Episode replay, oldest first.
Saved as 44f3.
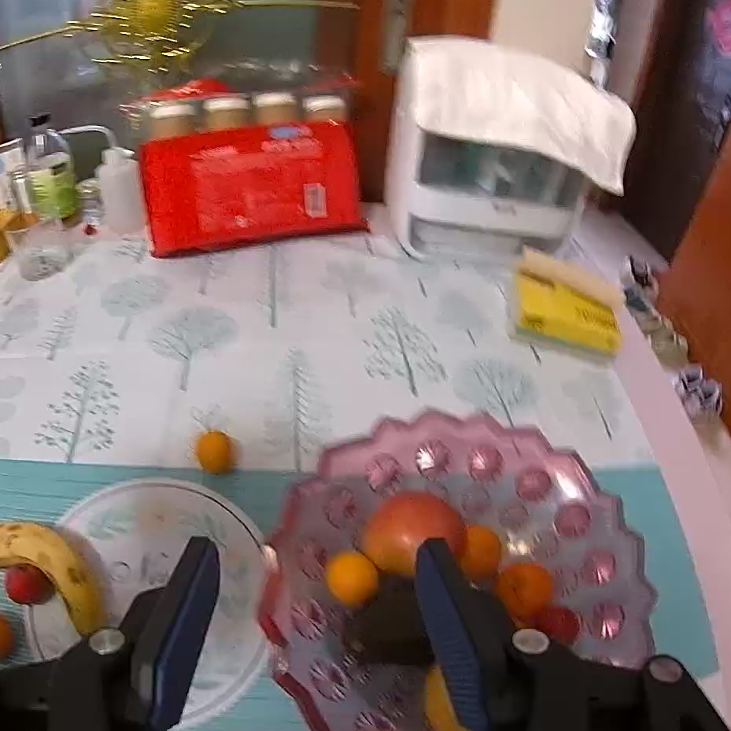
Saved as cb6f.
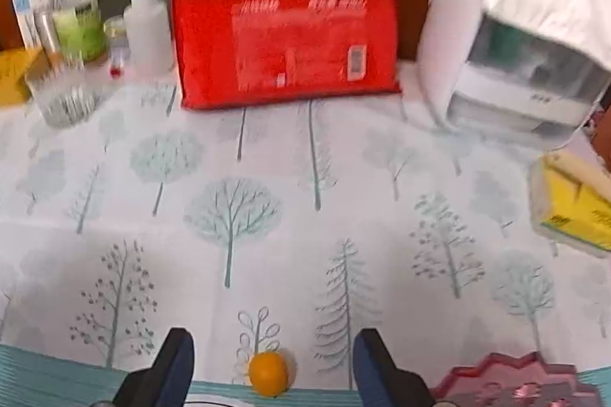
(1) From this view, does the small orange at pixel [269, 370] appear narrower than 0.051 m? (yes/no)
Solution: yes
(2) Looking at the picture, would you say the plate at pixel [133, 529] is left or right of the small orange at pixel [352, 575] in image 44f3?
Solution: left
